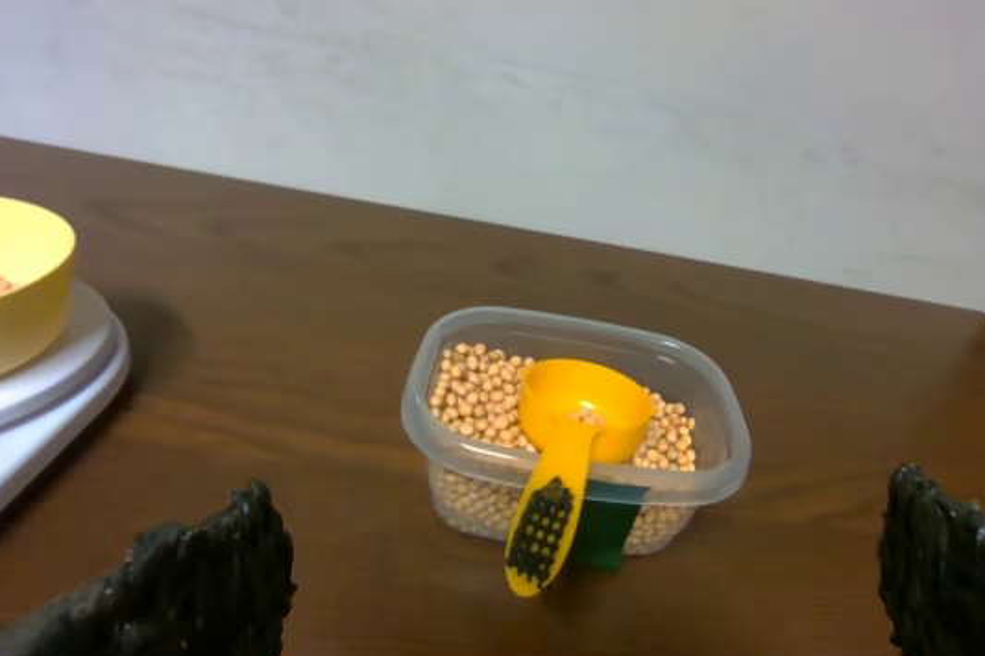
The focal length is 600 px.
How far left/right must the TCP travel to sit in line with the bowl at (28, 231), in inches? 10.6 left
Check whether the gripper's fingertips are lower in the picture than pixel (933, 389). yes
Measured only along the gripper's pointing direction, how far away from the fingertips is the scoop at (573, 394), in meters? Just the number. 0.196
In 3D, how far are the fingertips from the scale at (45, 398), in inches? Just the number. 11.4
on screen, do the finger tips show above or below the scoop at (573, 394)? below
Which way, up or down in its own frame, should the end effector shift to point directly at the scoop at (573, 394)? down
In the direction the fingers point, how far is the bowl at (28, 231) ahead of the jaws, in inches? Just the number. 8.3
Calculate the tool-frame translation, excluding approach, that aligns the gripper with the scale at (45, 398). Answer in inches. 9.3 left; 2.6 down
